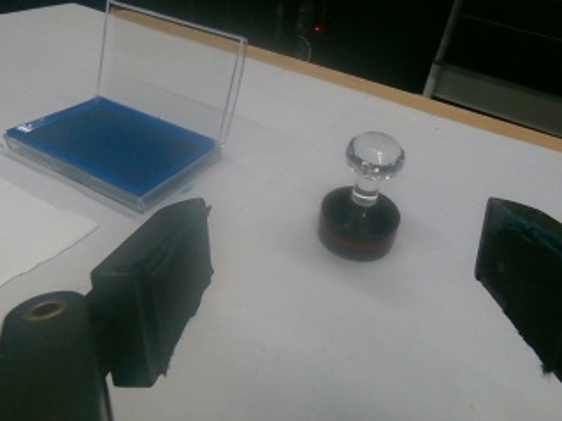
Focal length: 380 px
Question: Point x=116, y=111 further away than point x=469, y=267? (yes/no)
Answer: Yes.

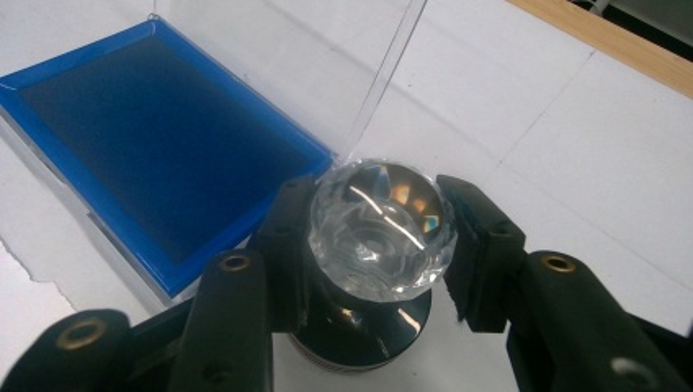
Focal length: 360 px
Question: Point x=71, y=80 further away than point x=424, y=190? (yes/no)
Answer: Yes.

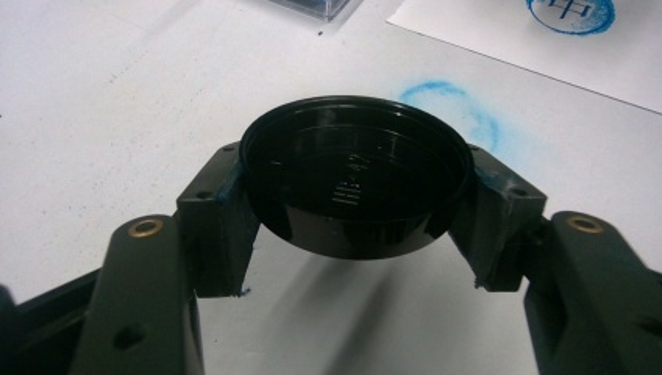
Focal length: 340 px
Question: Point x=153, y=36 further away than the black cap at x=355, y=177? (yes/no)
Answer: Yes.

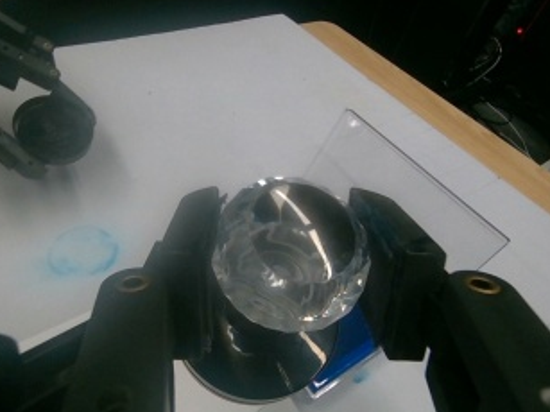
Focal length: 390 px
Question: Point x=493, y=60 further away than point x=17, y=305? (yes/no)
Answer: Yes.

